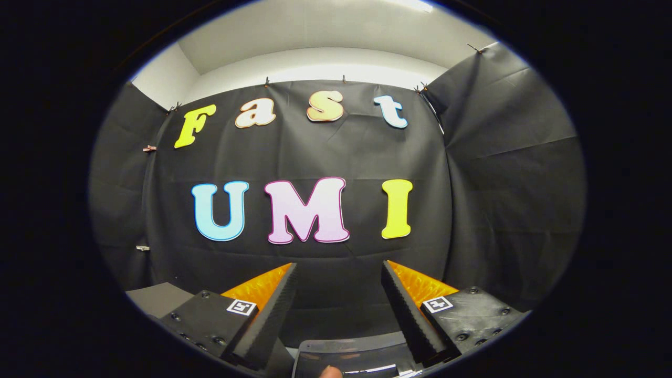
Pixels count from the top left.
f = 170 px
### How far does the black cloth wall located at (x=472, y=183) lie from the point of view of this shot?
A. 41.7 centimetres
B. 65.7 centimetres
B.

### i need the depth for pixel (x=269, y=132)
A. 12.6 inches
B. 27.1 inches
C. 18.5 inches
B.

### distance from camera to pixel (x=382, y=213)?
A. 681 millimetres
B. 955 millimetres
A.

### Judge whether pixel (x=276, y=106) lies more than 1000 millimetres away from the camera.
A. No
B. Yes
A.

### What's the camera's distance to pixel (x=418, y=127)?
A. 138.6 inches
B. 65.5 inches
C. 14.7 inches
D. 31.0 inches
D.

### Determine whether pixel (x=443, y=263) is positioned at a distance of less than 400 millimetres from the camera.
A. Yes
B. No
B.

